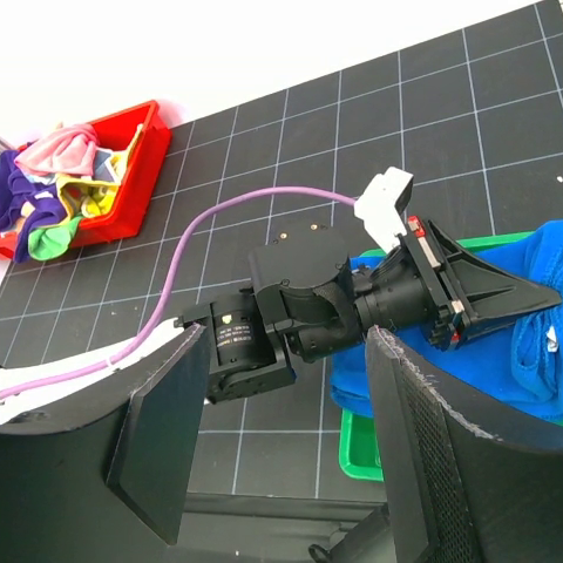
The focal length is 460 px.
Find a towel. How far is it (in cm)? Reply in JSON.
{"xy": [66, 151], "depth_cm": 82.2}
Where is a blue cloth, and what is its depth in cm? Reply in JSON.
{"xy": [509, 364], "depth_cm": 36.3}
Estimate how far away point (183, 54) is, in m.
0.833
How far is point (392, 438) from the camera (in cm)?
11.2
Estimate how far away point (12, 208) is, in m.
0.982
